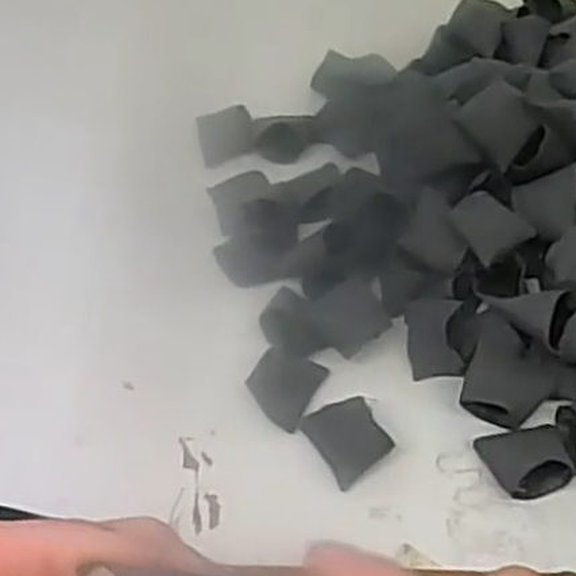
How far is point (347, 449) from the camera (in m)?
0.448
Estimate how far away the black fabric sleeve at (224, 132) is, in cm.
57.3
